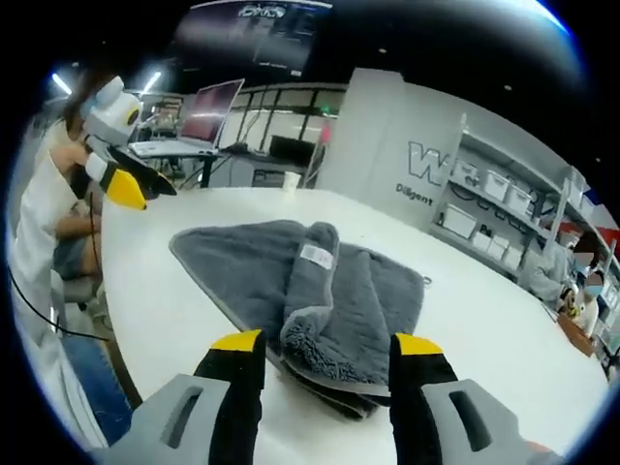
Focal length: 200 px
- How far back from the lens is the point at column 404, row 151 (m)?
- The depth is 2.39 m.
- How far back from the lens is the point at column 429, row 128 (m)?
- The depth is 2.14 m.
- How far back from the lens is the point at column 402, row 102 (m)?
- The depth is 2.17 m.
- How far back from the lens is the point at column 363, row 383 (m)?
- The depth is 0.10 m.
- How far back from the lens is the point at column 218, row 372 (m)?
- The depth is 0.06 m.
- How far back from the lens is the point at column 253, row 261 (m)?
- The depth is 0.29 m.
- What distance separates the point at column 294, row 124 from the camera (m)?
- Depth: 3.54 m.
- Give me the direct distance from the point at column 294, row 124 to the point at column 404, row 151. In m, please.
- Approximately 2.29 m.
